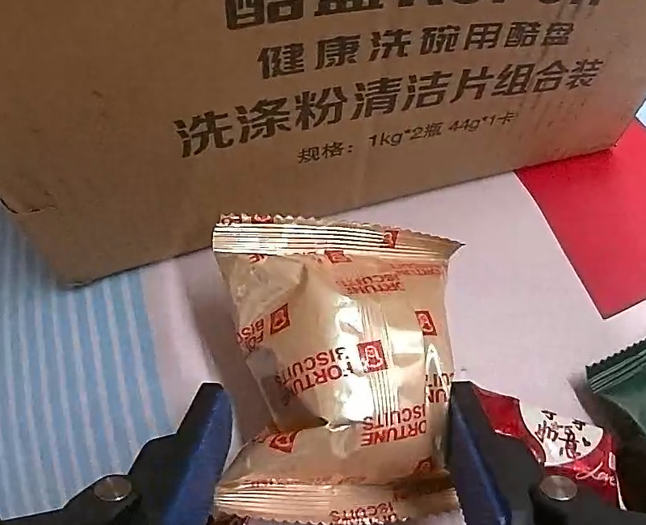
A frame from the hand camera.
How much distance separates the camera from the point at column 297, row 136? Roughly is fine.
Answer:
0.13 m
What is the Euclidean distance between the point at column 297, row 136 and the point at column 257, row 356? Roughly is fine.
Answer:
0.06 m
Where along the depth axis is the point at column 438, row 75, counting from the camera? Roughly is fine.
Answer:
0.12 m
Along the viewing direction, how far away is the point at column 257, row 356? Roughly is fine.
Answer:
0.11 m
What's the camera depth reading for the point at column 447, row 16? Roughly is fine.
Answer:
0.11 m
